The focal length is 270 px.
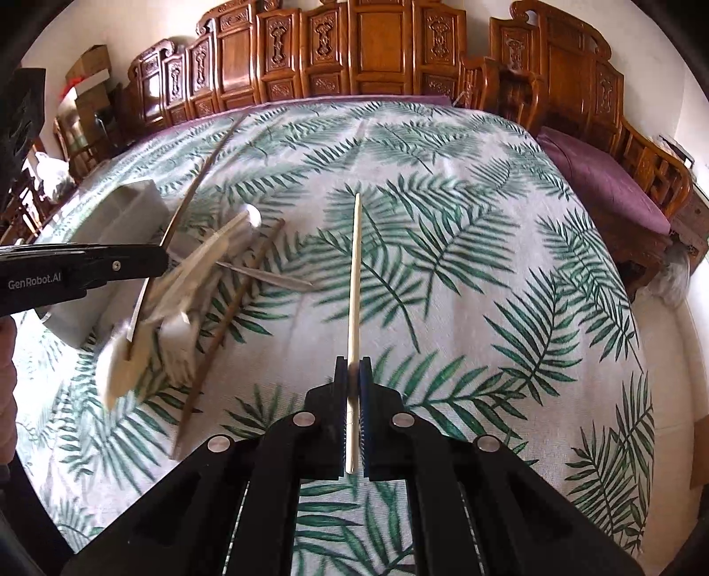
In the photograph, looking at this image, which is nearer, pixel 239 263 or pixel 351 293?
pixel 351 293

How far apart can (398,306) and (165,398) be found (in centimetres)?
16.9

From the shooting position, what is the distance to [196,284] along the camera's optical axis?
0.593ft

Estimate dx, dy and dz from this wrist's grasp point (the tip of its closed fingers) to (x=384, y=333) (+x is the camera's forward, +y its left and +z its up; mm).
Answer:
(34, -18, 16)

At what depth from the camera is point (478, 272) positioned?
0.612 feet

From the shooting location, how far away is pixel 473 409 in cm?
13.1

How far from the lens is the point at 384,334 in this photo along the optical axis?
16.3cm

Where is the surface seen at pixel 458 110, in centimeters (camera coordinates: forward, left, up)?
(42.0, -21.2, 37.8)

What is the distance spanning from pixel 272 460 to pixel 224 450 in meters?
0.015

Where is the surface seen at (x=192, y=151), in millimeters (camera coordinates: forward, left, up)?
(400, 305, 282)

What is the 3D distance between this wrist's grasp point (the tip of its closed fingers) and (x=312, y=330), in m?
0.050

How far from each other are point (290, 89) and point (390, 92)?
453mm

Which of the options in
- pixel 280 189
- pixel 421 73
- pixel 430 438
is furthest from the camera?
pixel 421 73

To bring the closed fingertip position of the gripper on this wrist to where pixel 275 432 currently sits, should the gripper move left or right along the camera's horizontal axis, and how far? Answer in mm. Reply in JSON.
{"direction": "left", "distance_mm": 24}

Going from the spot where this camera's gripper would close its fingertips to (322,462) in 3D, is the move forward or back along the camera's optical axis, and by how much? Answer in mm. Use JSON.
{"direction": "back", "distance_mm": 61}

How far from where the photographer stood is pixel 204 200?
274 mm

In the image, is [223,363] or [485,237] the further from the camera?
[485,237]

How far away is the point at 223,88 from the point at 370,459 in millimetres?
1567

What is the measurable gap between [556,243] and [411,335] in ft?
0.581

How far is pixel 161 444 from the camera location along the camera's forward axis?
124mm

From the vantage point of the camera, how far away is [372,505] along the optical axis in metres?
0.107

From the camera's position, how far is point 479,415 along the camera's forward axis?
0.129 meters

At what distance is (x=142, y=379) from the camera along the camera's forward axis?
0.492ft

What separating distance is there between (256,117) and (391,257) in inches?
19.99

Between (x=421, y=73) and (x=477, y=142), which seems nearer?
(x=477, y=142)

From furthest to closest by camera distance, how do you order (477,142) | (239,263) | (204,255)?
(477,142)
(239,263)
(204,255)

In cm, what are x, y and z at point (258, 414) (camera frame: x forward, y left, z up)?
(13.8, 5.3, -6.5)
